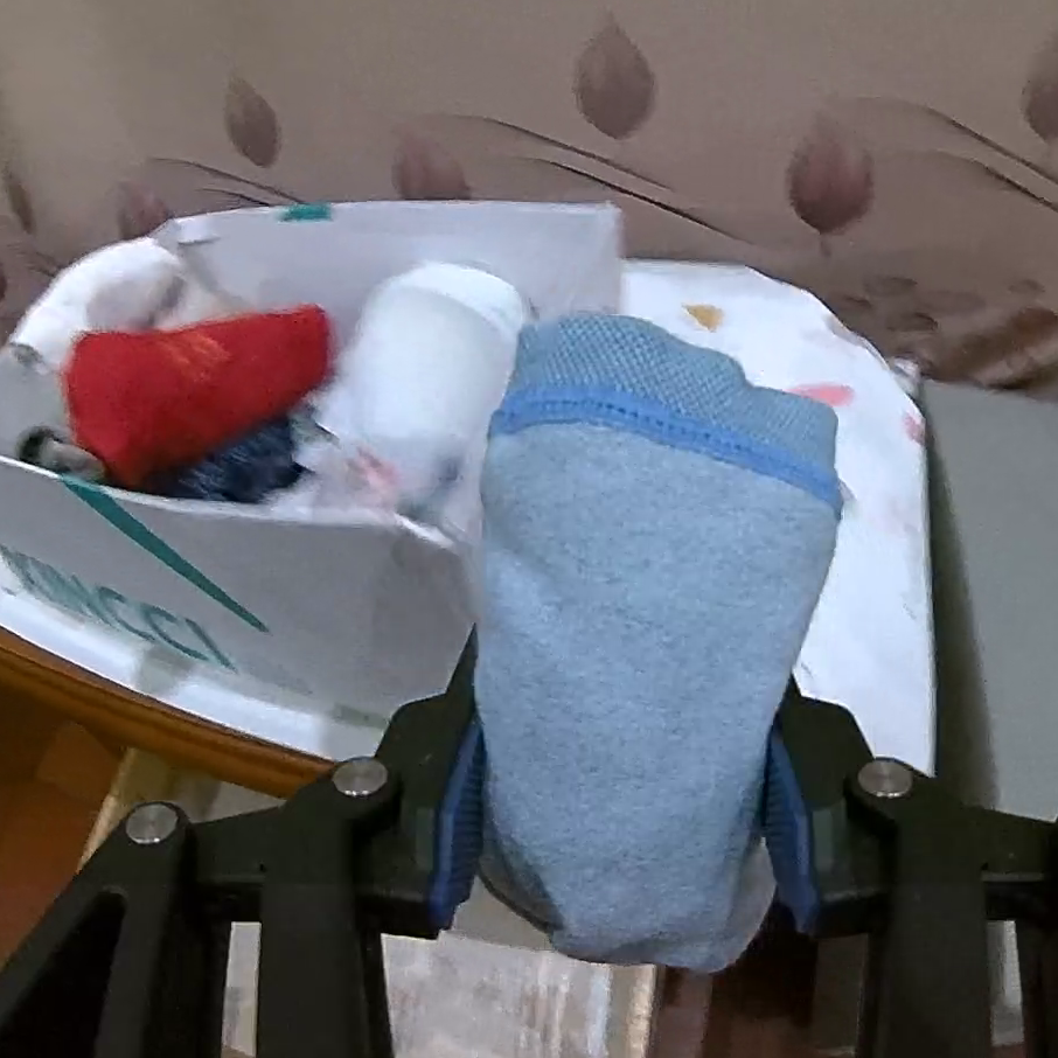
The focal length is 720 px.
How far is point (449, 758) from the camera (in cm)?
8.5
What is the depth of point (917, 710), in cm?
28.3
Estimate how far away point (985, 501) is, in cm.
38.6
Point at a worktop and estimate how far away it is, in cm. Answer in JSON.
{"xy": [190, 711], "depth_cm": 24.9}
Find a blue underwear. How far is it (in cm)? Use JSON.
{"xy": [652, 635], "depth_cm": 8.7}
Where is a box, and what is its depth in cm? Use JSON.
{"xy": [260, 565], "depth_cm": 19.6}
